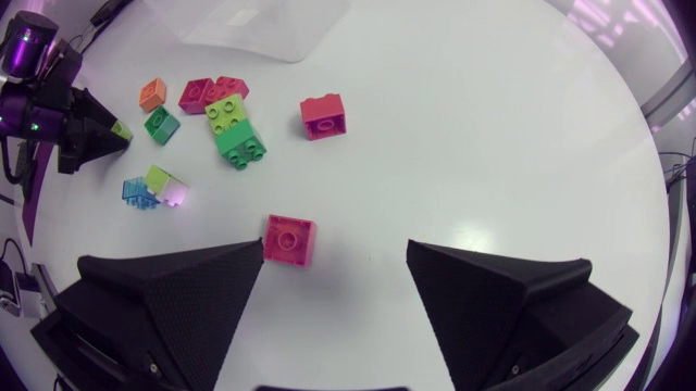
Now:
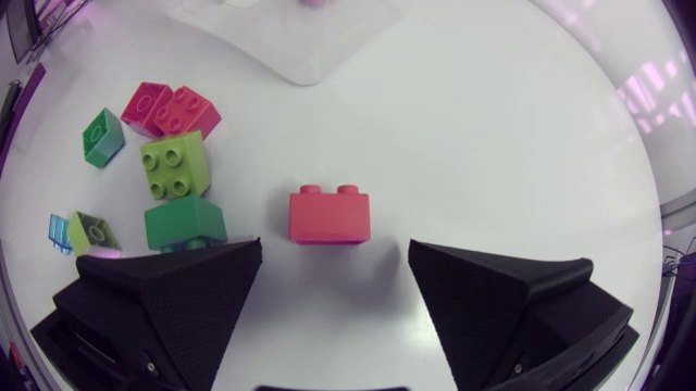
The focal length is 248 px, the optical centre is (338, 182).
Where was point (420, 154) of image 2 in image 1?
[373, 79]
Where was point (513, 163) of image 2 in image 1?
[444, 72]
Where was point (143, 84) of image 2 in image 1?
[189, 82]
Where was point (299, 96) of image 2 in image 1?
[294, 67]
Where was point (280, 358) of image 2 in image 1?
[312, 215]
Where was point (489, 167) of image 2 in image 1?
[424, 77]
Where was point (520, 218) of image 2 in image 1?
[457, 103]
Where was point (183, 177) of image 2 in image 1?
[237, 116]
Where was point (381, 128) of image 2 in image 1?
[346, 71]
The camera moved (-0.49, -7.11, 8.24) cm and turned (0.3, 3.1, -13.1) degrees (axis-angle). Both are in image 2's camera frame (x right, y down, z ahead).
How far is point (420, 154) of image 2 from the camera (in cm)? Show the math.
Match in image 1: (373, 79)
Lens distortion: too large to triangulate
Depth ≈ 13.8 cm
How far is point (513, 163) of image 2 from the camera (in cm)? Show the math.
Match in image 1: (444, 72)
Lens distortion: too large to triangulate
Depth ≈ 14.1 cm
